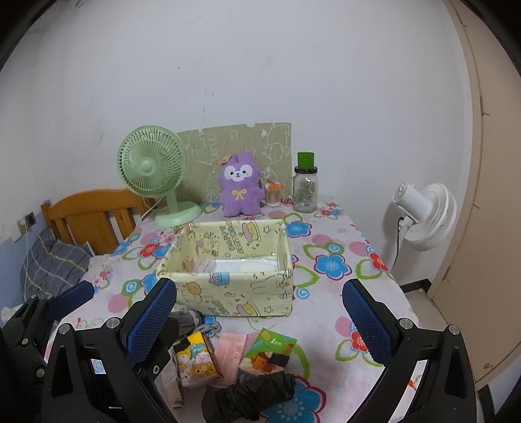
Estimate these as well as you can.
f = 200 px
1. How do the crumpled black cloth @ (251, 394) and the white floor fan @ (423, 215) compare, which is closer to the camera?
Going with the crumpled black cloth.
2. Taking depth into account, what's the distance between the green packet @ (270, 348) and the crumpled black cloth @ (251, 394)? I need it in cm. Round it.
Just about 7 cm.
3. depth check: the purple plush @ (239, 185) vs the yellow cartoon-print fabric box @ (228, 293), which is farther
The farther one is the purple plush.
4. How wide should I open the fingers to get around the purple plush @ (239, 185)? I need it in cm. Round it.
Maybe 13 cm.
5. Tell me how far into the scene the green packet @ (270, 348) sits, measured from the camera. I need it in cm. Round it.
Estimated at 22 cm.
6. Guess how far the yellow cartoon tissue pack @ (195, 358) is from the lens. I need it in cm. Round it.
Depth: 20 cm.
